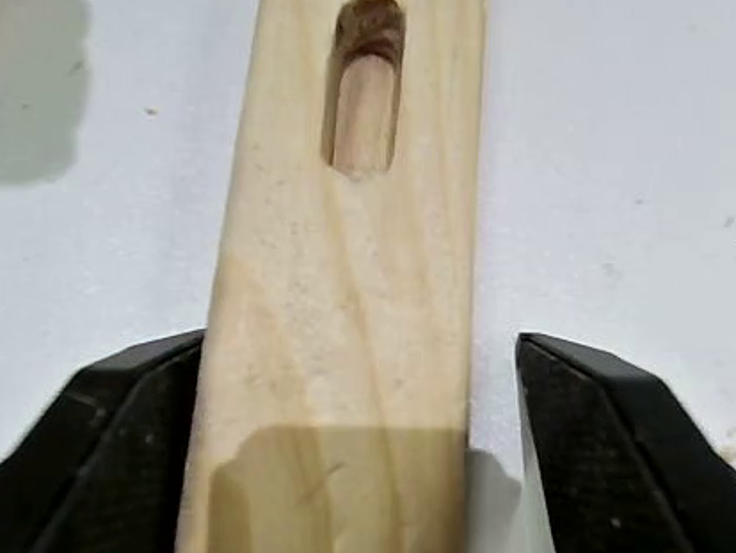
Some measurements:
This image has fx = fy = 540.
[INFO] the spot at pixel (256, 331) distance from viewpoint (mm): 81
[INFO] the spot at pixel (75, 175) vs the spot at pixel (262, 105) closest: spot at pixel (262, 105)
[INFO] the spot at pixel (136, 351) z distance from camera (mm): 83
